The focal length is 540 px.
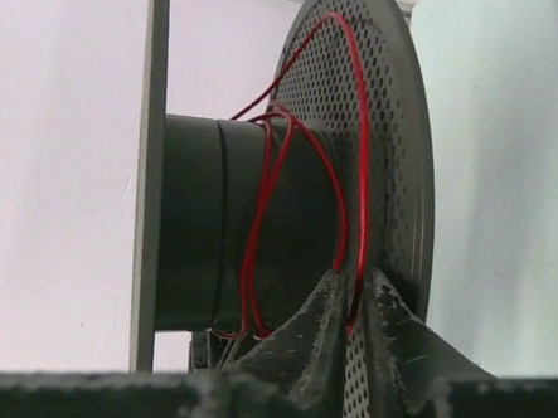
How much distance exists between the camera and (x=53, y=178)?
2.254ft

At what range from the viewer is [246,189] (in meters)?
0.182

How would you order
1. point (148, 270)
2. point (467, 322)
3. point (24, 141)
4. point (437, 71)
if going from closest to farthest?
point (148, 270) → point (467, 322) → point (437, 71) → point (24, 141)

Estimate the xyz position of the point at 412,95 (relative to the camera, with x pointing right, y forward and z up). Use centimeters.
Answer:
(3.6, 14.2, 3.0)

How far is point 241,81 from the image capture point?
29.76 inches

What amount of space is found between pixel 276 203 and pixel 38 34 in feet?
2.106

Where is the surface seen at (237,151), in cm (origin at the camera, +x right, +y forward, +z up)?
(-1.3, 18.9, 1.9)

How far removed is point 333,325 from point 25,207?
64.7 cm

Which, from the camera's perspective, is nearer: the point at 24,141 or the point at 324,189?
the point at 324,189

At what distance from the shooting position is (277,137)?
0.195 m

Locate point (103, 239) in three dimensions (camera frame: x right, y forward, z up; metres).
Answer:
(-0.206, 0.684, -0.037)

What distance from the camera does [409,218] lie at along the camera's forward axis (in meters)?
0.140

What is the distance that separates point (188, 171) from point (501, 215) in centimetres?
34.3

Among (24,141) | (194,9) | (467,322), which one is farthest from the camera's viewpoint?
(194,9)

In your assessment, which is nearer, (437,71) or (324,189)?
(324,189)

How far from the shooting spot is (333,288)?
12.6 cm

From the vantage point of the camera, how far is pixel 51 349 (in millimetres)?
651

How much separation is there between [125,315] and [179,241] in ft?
1.743

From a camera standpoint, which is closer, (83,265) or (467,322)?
(467,322)

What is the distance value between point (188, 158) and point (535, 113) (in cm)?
34.2

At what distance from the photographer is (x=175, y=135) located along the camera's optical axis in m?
0.188

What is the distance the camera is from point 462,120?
1.792 ft

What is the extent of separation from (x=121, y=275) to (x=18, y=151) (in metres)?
0.187
